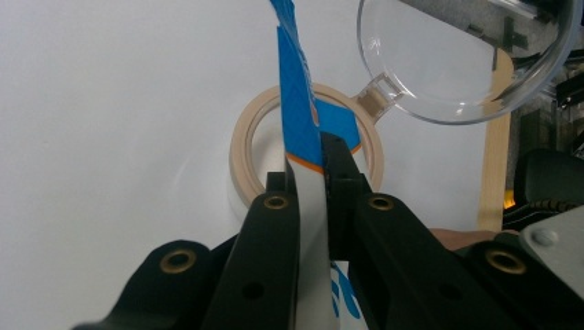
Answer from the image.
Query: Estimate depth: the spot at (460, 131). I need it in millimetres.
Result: 295 mm
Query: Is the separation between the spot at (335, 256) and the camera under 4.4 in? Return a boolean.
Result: true
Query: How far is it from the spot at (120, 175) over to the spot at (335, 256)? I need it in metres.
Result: 0.189 m
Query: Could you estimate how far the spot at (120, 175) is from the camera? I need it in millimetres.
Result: 216 mm
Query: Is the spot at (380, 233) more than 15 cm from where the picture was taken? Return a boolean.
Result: false
